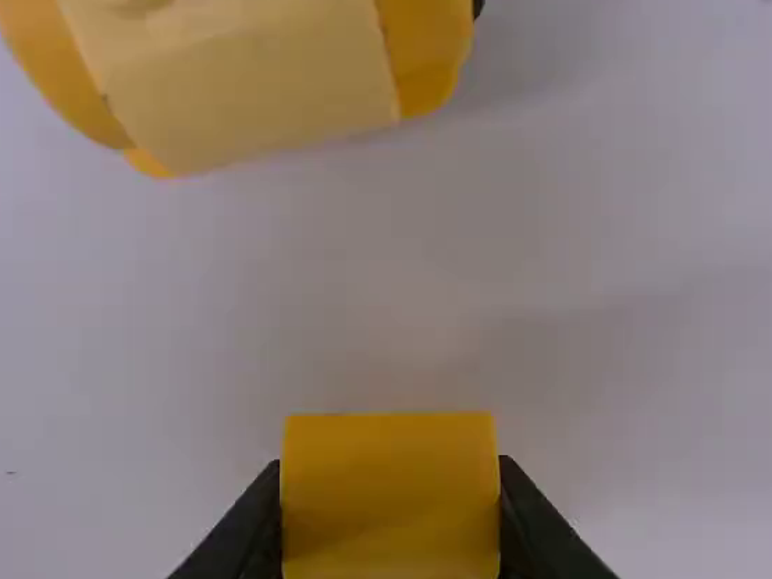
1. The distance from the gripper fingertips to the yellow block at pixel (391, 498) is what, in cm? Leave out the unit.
1.6
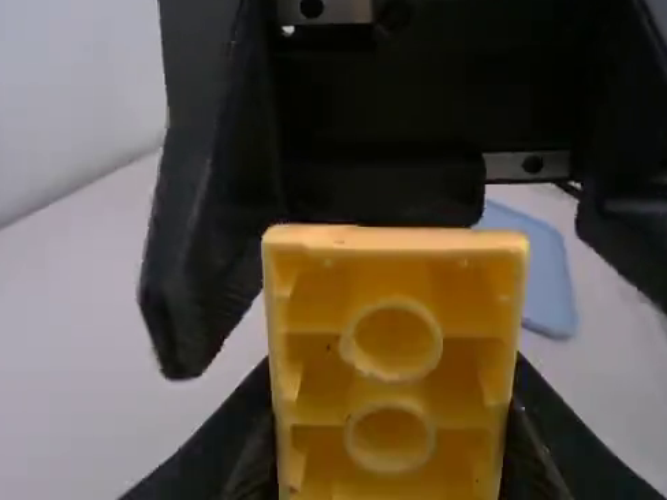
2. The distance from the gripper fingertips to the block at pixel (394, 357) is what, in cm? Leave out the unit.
2.6
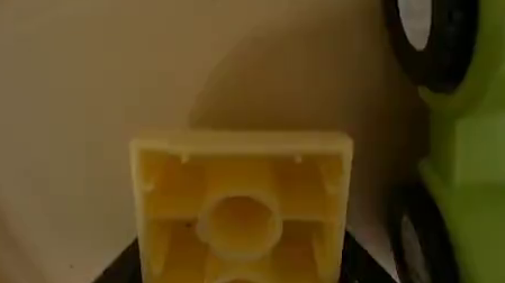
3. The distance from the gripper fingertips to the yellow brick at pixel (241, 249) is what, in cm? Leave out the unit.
2.7
